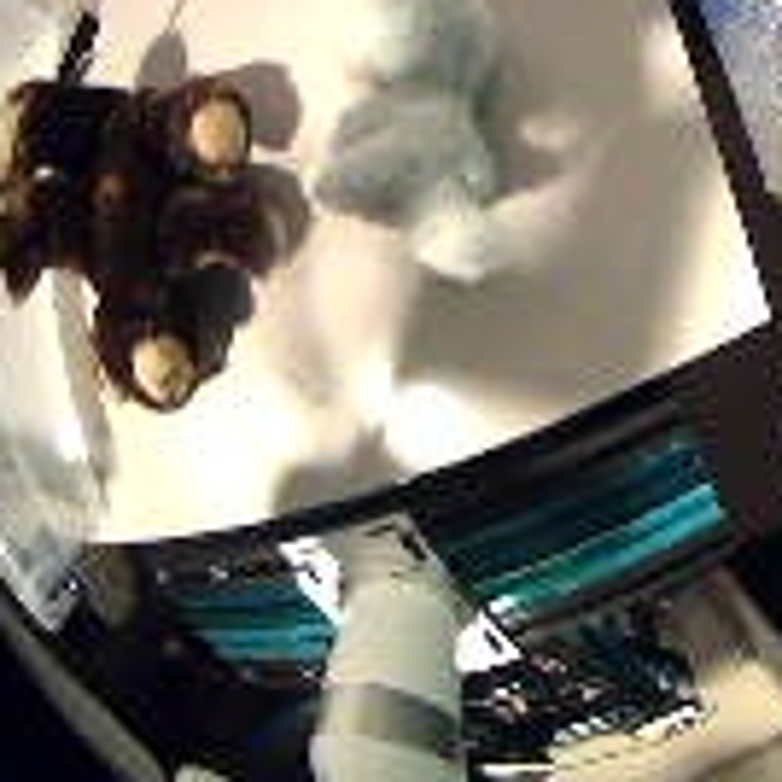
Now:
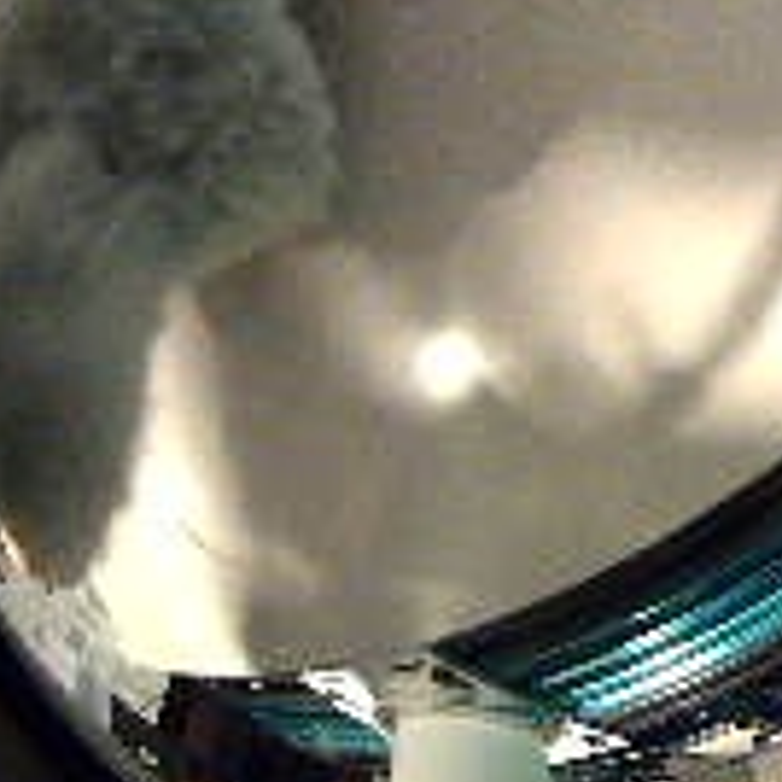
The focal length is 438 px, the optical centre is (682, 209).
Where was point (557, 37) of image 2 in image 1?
[569, 176]
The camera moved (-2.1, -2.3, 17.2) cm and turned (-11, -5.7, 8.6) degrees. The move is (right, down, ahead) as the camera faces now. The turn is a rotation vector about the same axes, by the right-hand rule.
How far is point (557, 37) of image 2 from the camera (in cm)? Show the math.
Match in image 1: (569, 176)
Lens distortion: too large to triangulate
Estimated depth ≈ 10.1 cm
